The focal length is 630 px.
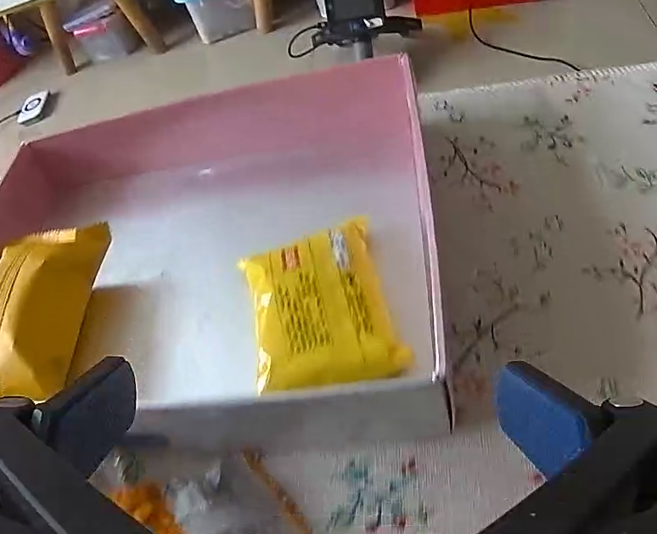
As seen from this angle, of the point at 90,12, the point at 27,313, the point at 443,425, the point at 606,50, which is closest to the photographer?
the point at 443,425

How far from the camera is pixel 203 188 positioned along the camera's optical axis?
0.363 metres

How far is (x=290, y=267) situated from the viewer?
0.896ft

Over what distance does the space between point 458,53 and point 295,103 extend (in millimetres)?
693

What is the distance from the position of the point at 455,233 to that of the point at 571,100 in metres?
0.121

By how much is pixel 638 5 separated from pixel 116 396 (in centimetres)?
110.8

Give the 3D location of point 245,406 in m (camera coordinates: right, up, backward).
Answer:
(-0.028, -0.048, -0.213)

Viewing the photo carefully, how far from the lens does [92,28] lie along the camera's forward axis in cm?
114.6

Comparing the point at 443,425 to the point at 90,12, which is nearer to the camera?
the point at 443,425

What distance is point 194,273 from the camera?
322 millimetres

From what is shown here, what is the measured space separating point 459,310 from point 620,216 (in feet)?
0.311

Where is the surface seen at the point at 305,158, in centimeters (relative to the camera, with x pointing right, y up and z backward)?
(-1.3, 6.2, -35.8)

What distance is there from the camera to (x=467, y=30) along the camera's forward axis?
3.224ft

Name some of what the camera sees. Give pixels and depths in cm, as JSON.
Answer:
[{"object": "yellow printed packet", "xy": [321, 300], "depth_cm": 25.9}]

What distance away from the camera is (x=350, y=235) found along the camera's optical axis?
0.286m

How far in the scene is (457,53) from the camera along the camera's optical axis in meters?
0.956

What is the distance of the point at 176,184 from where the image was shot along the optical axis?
0.371 metres

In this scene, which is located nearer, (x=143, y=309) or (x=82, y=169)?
(x=143, y=309)
